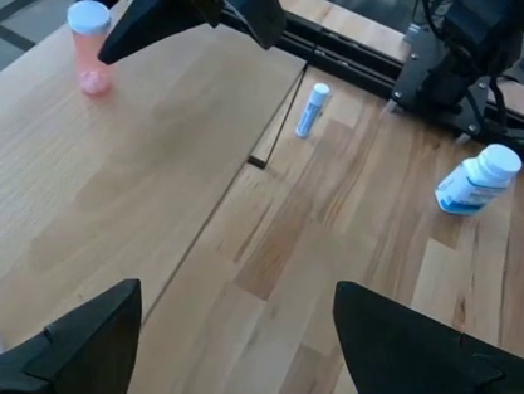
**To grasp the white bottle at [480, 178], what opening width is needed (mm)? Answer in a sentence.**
I'd put it at 52 millimeters.

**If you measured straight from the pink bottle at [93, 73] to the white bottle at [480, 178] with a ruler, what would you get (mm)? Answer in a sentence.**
It comes to 409 millimeters.

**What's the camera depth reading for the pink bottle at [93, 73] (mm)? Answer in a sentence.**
I'd say 297 millimeters.

